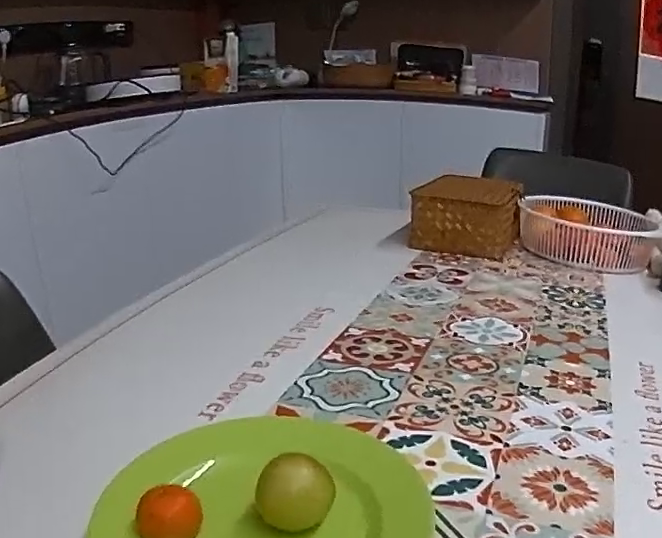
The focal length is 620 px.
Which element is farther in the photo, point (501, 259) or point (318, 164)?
point (318, 164)

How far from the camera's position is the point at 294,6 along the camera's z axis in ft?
7.731

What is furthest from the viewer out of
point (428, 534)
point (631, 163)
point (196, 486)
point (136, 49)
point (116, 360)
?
point (631, 163)

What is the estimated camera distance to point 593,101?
2.227m

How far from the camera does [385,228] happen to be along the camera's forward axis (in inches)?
45.38

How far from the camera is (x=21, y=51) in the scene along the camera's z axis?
1529 millimetres

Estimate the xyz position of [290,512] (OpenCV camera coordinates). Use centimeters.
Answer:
(-2.5, 14.3, 34.5)

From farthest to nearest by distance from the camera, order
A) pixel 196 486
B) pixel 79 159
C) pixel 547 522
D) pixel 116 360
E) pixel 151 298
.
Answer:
1. pixel 79 159
2. pixel 151 298
3. pixel 116 360
4. pixel 196 486
5. pixel 547 522

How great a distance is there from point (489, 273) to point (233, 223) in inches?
46.15

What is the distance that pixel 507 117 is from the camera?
1948 millimetres

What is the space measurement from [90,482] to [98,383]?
172 mm

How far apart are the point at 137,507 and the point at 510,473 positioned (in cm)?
27.1

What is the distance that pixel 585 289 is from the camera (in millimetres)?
850

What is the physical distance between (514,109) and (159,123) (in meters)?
1.100

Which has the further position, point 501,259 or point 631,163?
point 631,163

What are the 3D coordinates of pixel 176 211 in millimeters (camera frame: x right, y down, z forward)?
(-416, -171, 1655)

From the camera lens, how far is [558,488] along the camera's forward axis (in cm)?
40.9

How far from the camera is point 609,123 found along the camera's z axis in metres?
2.224

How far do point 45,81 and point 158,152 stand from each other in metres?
0.475

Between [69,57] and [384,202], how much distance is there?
1.161 meters

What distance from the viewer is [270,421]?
463mm

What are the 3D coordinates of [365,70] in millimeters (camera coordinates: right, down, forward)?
(112, -728, 2157)

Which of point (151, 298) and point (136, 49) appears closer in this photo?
point (151, 298)
